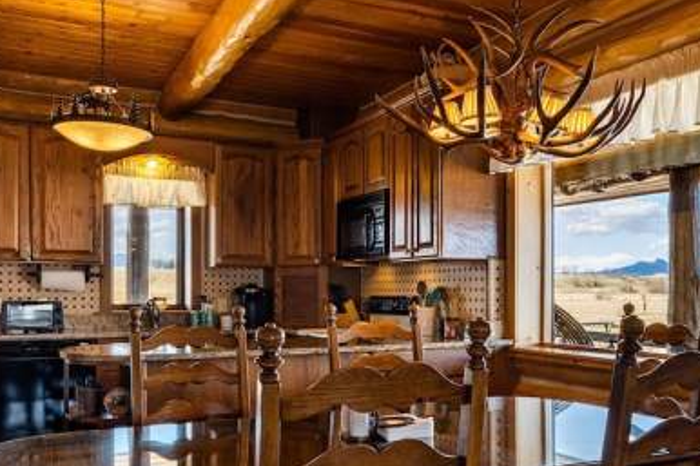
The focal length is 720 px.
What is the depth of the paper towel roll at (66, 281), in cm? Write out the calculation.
Opposite edges: (39, 279), (87, 280)
True size ≈ 34.2 cm
Size in pixels = √((87 - 39)² + (280 - 279)²) = 48 px
Distance = focal length × true size / size in pixels = 720 × 34.2 / 48 = 513.0 cm
